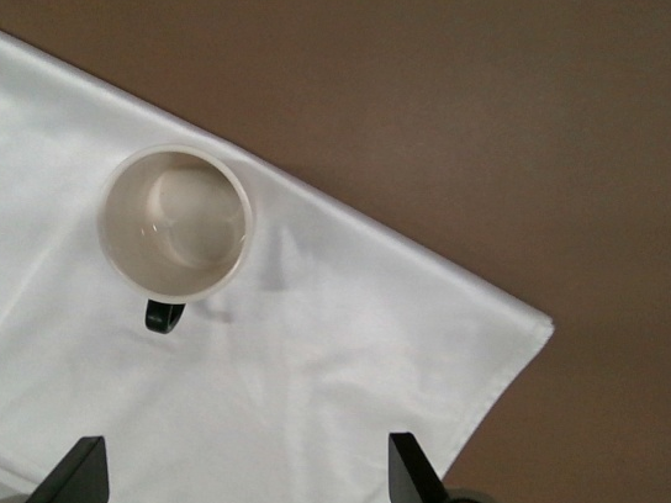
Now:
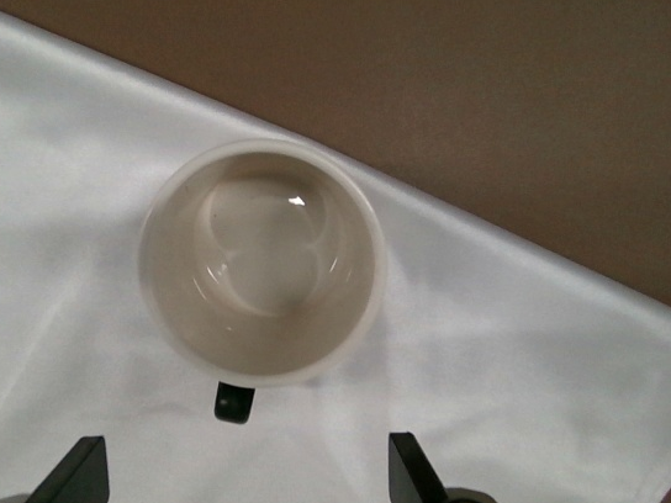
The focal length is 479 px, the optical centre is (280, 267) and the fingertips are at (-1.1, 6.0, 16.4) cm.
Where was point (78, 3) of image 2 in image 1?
[73, 36]
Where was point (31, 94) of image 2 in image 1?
[36, 98]
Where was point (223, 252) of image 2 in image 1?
[167, 219]
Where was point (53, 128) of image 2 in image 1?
[51, 123]
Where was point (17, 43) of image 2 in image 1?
[29, 63]
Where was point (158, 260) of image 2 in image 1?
[115, 221]
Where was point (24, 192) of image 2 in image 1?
[27, 168]
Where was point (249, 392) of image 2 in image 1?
[170, 312]
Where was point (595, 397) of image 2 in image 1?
[431, 343]
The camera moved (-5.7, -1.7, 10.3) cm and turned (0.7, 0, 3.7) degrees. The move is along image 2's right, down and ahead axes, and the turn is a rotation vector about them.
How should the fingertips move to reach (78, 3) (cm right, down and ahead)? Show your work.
In image 1: (73, 36)
Lens distortion: small
Without the rotation = (73, 36) rotated by (-0.7, 0, -3.7) degrees = (60, 57)
Shift in y = 57 - 3 = 54 px
Pixels from centre = 57 - 267 = -210 px
Depth = (focal length * move down - pixels from centre * move ahead) / shift = (479 * (-1.7) - (-210) * 10.3) / 54 = (-814.3 - (-2163)) / 54 = 1348.7 / 54 = 25.0 cm
Right of the camera ≈ -10.7 cm
Down from the camera ≈ -14.0 cm
Offset = (right, down, depth) - fingertips = (-10.7, -14.0, 25.0) - (-1.1, 6.0, 16.4) = (-9.6, -20.0, 8.6) cm
Between the fingers? no
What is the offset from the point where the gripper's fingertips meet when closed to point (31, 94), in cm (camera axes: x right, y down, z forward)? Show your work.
In image 1: (36, 98)
Lens distortion: small
Without the rotation = (36, 98) rotated by (-0.7, 0, -3.7) degrees = (27, 121)
Shift in y = 121 - 94 = 27 px
Pixels from centre = 121 - 267 = -146 px
Depth = (focal length * move down - pixels from centre * move ahead) / shift = (479 * (-1.7) - (-146) * 10.3) / 27 = (-814.3 - (-1503.8)) / 27 = 689.5 / 27 = 25.5 cm
Right of the camera ≈ -13.5 cm
Down from the camera ≈ -9.3 cm
Offset = (right, down, depth) - fingertips = (-13.5, -9.3, 25.5) - (-1.1, 6.0, 16.4) = (-12.4, -15.3, 9.1) cm
Between the fingers? no
